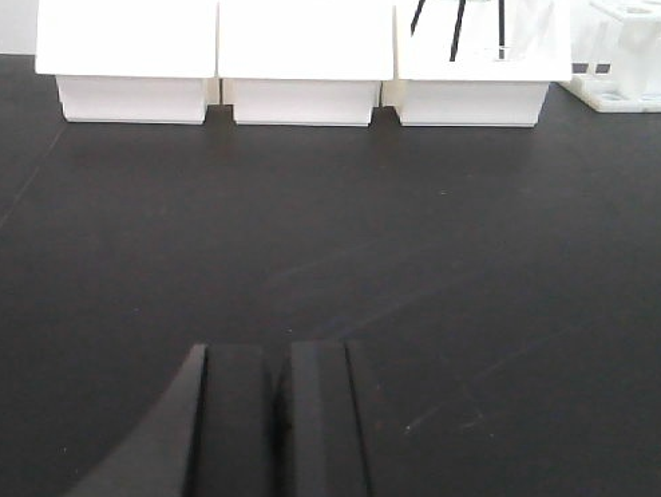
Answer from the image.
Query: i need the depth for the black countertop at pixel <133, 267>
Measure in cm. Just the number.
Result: 40.5
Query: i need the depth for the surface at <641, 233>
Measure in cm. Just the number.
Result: 48.4
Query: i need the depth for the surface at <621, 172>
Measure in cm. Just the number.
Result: 56.9
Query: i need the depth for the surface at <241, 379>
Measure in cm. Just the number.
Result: 10.1
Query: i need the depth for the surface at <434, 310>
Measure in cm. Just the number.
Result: 39.3
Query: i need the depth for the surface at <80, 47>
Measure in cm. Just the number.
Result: 55.1
